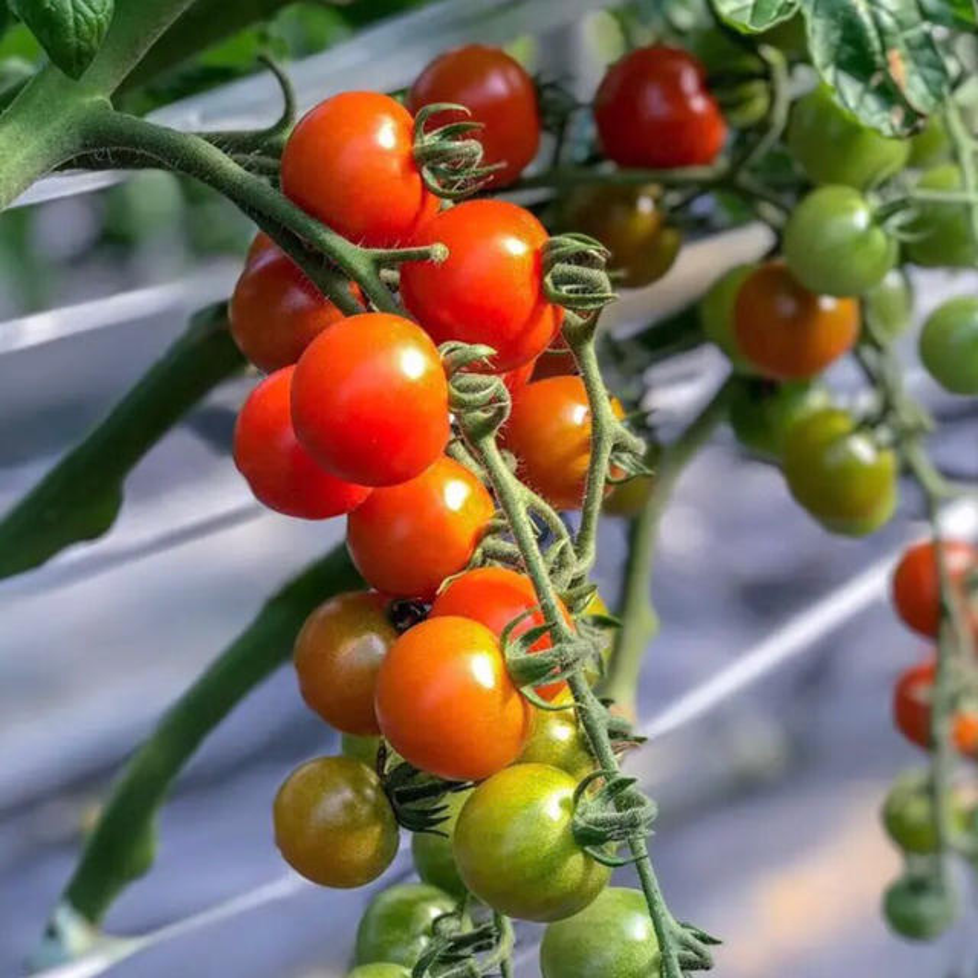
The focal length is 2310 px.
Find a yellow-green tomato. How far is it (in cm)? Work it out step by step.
Location: (526, 845)
Edge pixels: (494, 775), (560, 919)
Apparent size = sqrt((560 - 494)^2 + (919 - 775)^2) = 158 px
True size: about 2.5 cm
Depth = focal length * true size / apparent size = 2310 * 2.5 / 158 = 36.6 cm
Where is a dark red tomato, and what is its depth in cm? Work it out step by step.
Location: (372, 399)
Edge pixels: (359, 315), (384, 485)
Apparent size = sqrt((384 - 359)^2 + (485 - 315)^2) = 172 px
True size: about 2.7 cm
Depth = focal length * true size / apparent size = 2310 * 2.7 / 172 = 36.3 cm
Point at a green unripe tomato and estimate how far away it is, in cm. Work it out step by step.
Location: (839, 472)
Edge pixels: (799, 420), (879, 526)
Apparent size = sqrt((879 - 799)^2 + (526 - 420)^2) = 133 px
True size: about 3.3 cm
Depth = focal length * true size / apparent size = 2310 * 3.3 / 133 = 57.3 cm
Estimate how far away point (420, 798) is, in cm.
39.8
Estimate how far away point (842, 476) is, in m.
0.57
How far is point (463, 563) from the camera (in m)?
0.39
